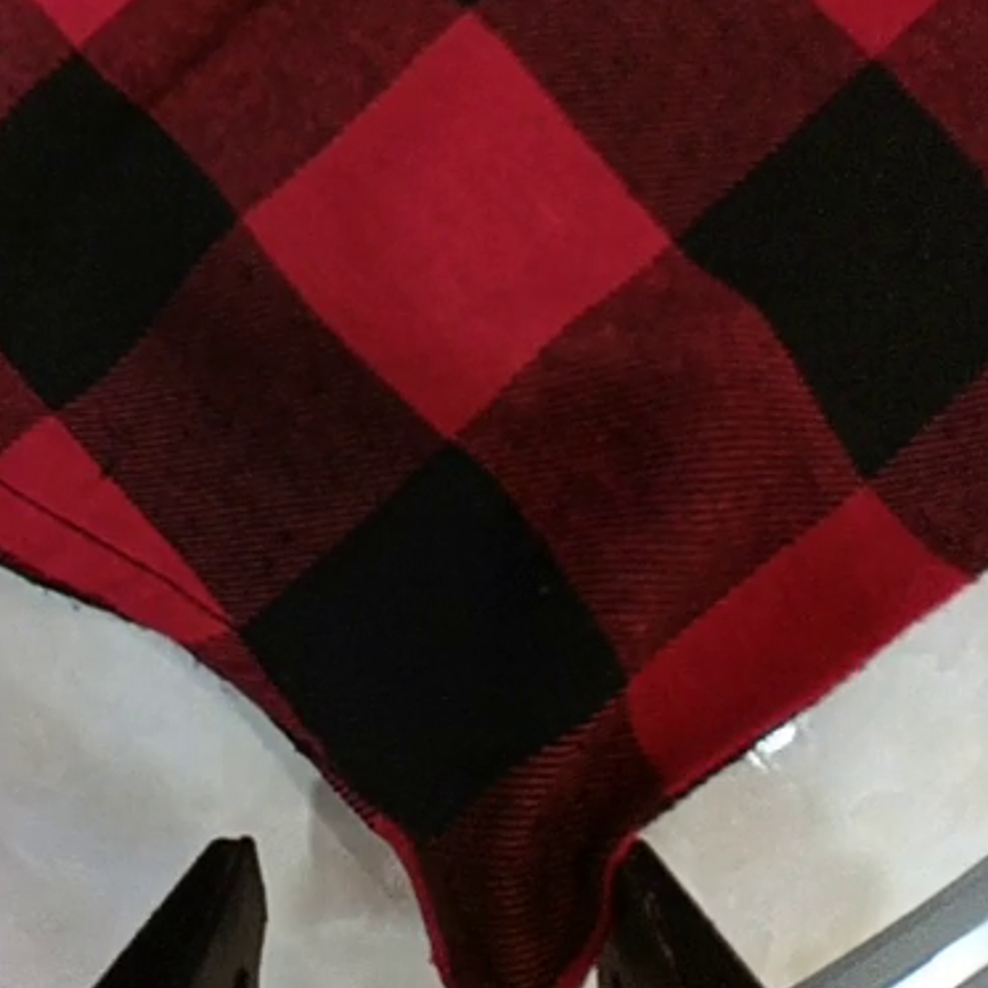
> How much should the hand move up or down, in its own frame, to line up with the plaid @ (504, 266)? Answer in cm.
The gripper should go 5.8 cm up.
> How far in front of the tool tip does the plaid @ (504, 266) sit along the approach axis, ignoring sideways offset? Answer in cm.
Around 4.5 cm to go.
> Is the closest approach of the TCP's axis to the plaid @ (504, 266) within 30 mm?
Nope.
